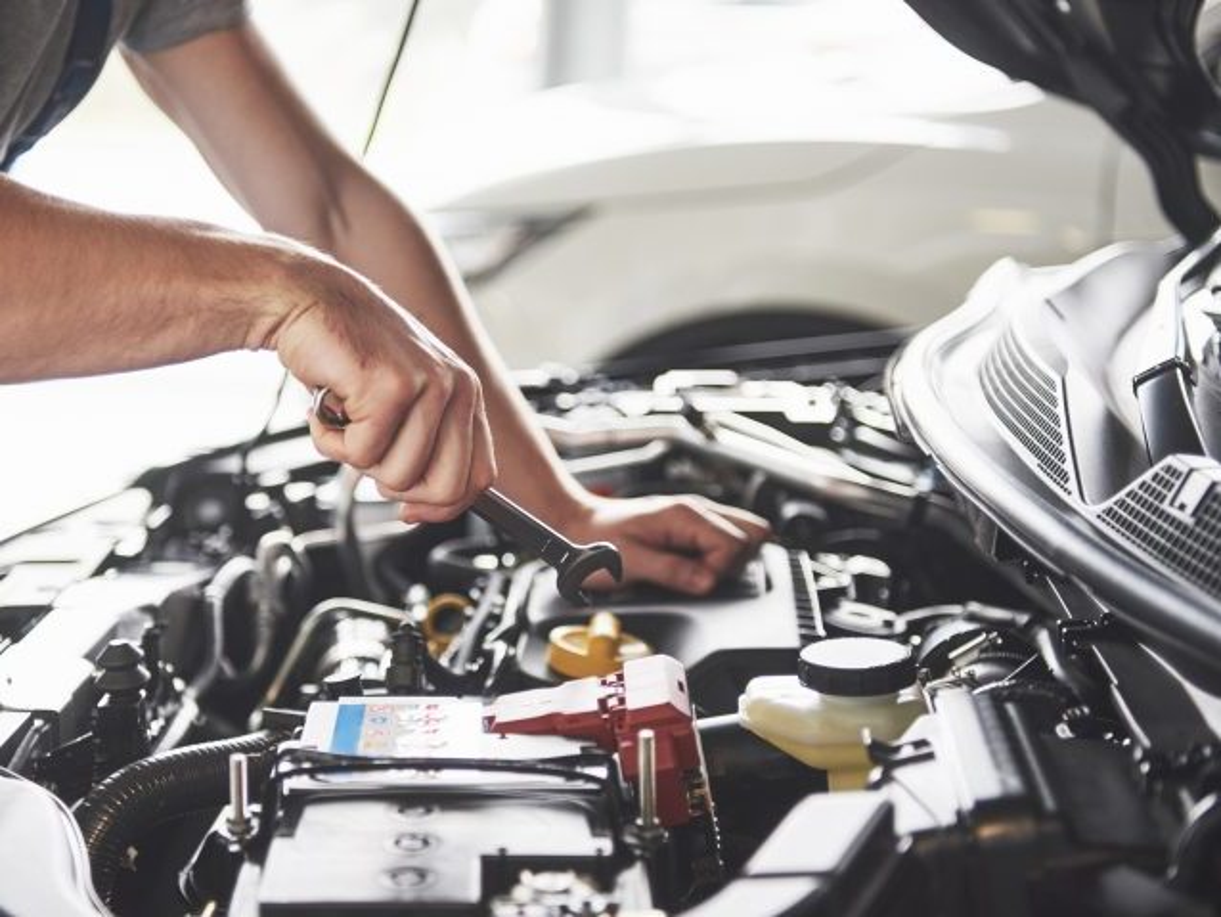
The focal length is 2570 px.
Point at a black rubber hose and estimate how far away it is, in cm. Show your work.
Location: (161, 797)
Edges: (85, 843), (284, 734)
Size in the image = sqrt((284 - 85)^2 + (843 - 734)^2) = 227 px
Physical size ≈ 12.6 cm
Distance from the camera = focal length * physical size / size in the image = 2570 * 12.6 / 227 = 142.7 cm
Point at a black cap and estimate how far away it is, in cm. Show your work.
Location: (856, 667)
Edges: (797, 667), (915, 667)
Size in the image = 915 - 797 = 118 px
Physical size ≈ 6.5 cm
Distance from the camera = focal length * physical size / size in the image = 2570 * 6.5 / 118 = 141.6 cm
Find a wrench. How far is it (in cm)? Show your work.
Location: (517, 525)
Edges: (314, 399), (621, 579)
Size in the image = sqrt((621 - 314)^2 + (579 - 399)^2) = 356 px
Physical size ≈ 20.8 cm
Distance from the camera = focal length * physical size / size in the image = 2570 * 20.8 / 356 = 150.2 cm
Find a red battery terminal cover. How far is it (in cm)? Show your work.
Location: (621, 724)
Edges: (498, 697), (701, 753)
Size in the image = sqrt((701 - 498)^2 + (753 - 697)^2) = 211 px
Physical size ≈ 11.2 cm
Distance from the camera = focal length * physical size / size in the image = 2570 * 11.2 / 211 = 136.4 cm
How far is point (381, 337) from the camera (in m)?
1.38
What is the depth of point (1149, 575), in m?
1.31
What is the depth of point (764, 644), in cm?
157.8
